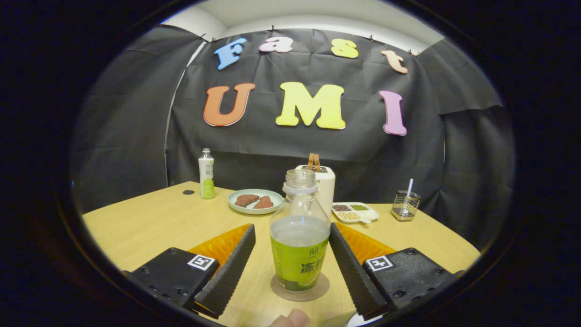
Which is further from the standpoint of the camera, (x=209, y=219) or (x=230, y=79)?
(x=230, y=79)

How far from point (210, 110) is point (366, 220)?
38.26 inches

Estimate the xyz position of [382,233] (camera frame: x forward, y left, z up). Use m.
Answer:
(0.332, -0.271, -0.234)

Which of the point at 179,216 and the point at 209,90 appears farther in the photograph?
the point at 209,90

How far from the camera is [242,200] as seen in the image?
53.3cm

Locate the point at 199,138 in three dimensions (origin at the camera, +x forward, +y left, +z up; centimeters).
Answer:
(74.4, 52.6, 17.2)

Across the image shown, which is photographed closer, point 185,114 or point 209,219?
point 209,219

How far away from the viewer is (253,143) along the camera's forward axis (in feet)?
2.36

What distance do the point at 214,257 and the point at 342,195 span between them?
691mm

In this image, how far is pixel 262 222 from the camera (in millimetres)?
408

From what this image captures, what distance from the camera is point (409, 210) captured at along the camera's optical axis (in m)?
0.38

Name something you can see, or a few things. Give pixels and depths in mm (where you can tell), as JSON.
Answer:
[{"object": "uncapped clear bottle", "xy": [300, 238]}, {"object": "sectioned dish", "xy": [355, 213], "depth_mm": 466}, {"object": "round brown coaster", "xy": [301, 296]}, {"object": "wooden table", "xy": [151, 225]}, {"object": "metal holder", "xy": [405, 205], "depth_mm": 387}, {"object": "brown handle", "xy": [311, 162], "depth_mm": 493}]

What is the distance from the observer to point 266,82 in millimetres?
710

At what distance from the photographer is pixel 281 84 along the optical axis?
0.70 meters

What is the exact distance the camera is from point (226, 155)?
0.73 m

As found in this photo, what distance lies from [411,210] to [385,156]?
1.201ft

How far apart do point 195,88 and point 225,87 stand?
238 millimetres

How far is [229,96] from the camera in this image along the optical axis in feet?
2.39
